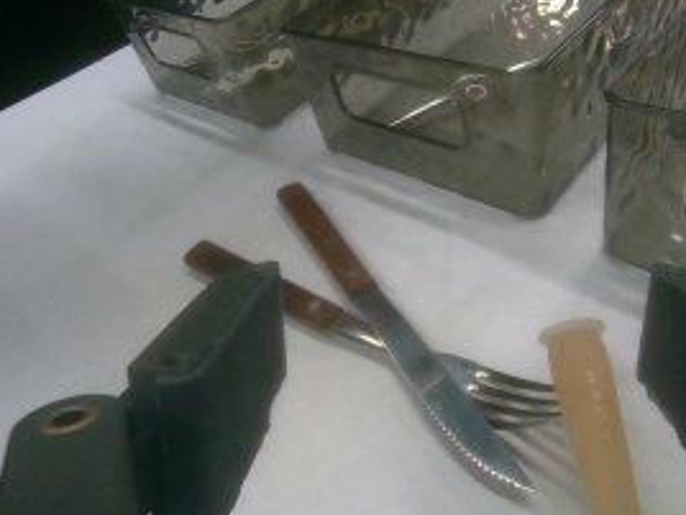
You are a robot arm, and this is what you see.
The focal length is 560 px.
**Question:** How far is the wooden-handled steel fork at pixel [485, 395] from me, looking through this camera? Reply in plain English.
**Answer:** The depth at the wooden-handled steel fork at pixel [485, 395] is 7.7 inches.

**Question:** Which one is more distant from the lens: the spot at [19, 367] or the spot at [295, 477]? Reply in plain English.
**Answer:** As for the spot at [19, 367] and the spot at [295, 477], the farther away is the spot at [19, 367].

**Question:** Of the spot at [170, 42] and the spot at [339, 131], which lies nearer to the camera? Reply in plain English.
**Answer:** The spot at [170, 42] and the spot at [339, 131] differ in depth, and the closer of them is the spot at [339, 131].

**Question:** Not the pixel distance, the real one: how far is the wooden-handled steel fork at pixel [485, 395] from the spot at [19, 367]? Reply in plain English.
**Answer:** The wooden-handled steel fork at pixel [485, 395] and the spot at [19, 367] sit about 8.6 inches from each other.

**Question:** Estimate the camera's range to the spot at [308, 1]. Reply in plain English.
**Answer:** The depth at the spot at [308, 1] is 14.2 inches.

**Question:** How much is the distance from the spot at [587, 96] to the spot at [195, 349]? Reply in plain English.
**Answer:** The segment joining the spot at [587, 96] and the spot at [195, 349] has a length of 9.1 inches.

